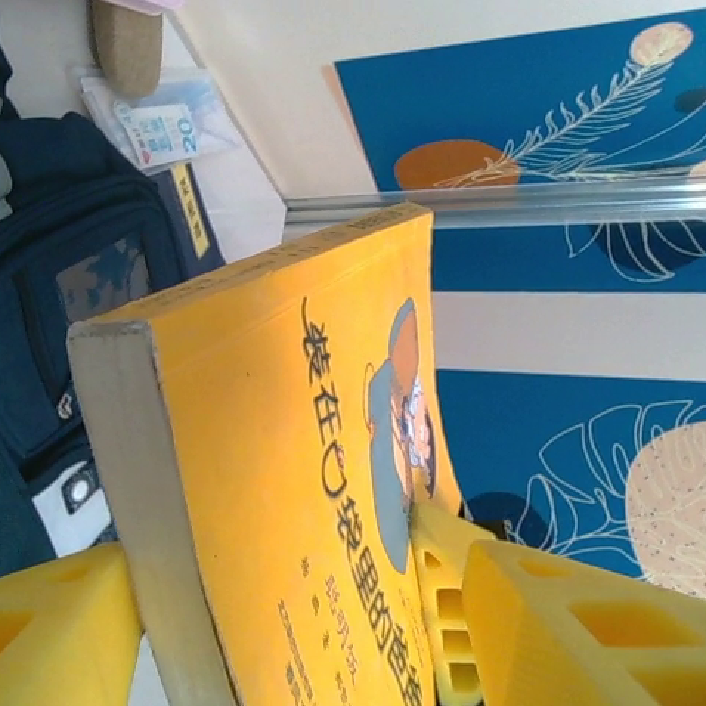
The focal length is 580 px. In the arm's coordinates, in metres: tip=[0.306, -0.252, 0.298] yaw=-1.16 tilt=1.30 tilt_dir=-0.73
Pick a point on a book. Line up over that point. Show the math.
Book: pixel (265, 443)
Where the gripper would land: (273, 562)
Gap right in the image ≈ 0.001 m
Gap up in the image ≈ 0.019 m
Image right, in the arm's axes = (cos(yaw), sin(yaw)) = (cos(-1.16), sin(-1.16)) = (0.399, -0.917)
Image up, in the arm's axes = (-sin(yaw), cos(yaw)) = (0.917, 0.399)
Move = gap right × image right + gap up × image up = 0.001 × (0.399, -0.917) + 0.019 × (0.917, 0.399) = (0.018, 0.007) m
Target = tip + move = (0.306, -0.252) + (0.018, 0.007) = (0.324, -0.245) m
Length of the move = √(0.018² + 0.007²) = 0.019 m
Lined up already (within 0.02 m)? 0.019 < 0.02, so yes
